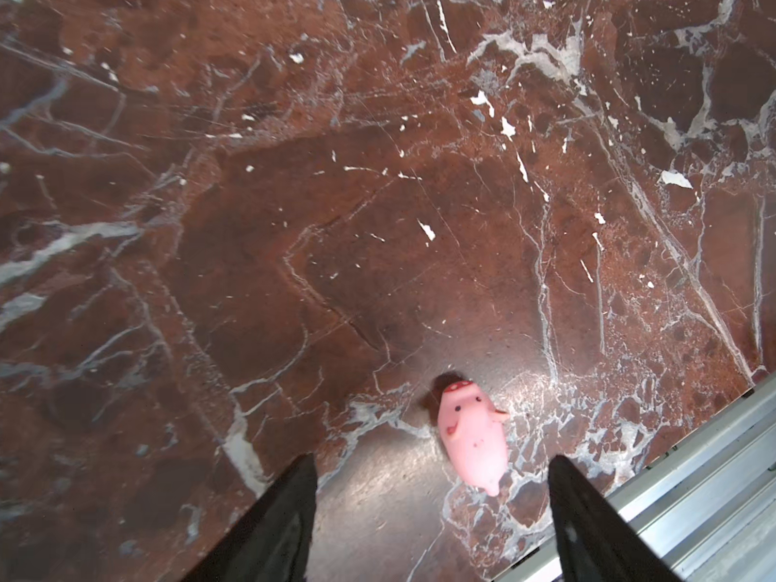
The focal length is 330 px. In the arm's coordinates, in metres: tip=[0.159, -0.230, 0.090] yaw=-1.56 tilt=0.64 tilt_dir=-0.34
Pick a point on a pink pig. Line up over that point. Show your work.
Pink pig: pixel (471, 421)
Going straight down, the gripper lands at: (393, 413)
Gap right in the image ≈ 0.034 m
Gap up in the image ≈ 0.001 m
Image right, in the arm's axes = (cos(yaw), sin(yaw)) = (cos(-1.56), sin(-1.56)) = (0.011, -1.000)
Image up, in the arm's axes = (-sin(yaw), cos(yaw)) = (1.000, 0.011)
Move = gap right × image right + gap up × image up = 0.034 × (0.011, -1.000) + 0.001 × (1.000, 0.011) = (0.001, -0.034) m
Goal = tip + move = (0.159, -0.230) + (0.001, -0.034) = (0.160, -0.264) m
Length of the move = √(0.001² + (-0.034)²) = 0.034 m
Lined up before moving (within 0.02 m)? 0.034 ≥ 0.02, so no
